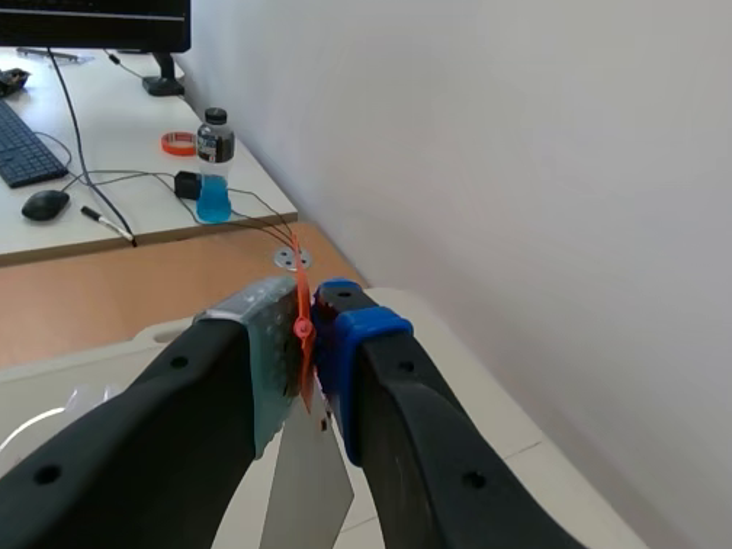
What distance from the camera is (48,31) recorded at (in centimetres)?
124.0

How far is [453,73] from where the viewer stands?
0.79 m

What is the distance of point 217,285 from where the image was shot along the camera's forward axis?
994mm

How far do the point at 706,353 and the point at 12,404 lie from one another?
25.87 inches

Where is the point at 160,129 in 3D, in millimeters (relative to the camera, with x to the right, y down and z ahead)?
(-506, -356, 1401)

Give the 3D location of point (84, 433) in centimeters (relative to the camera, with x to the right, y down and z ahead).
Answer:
(-3.5, 2.0, 7.0)

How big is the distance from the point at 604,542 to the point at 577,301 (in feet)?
0.94

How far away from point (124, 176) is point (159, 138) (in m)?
0.20

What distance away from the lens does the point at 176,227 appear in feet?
3.58

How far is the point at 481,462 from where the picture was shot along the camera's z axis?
68 mm

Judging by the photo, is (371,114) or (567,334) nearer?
(567,334)

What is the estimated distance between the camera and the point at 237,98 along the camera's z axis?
144.8 centimetres

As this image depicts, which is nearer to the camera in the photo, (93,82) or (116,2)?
(116,2)

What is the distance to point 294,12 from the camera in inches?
44.63

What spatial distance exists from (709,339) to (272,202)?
0.89 m

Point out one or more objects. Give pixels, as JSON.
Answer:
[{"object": "thin orange handle", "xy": [301, 317]}, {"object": "flat grey metal plate", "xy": [305, 510]}]

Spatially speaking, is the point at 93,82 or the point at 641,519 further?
the point at 93,82

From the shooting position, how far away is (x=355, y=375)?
103mm
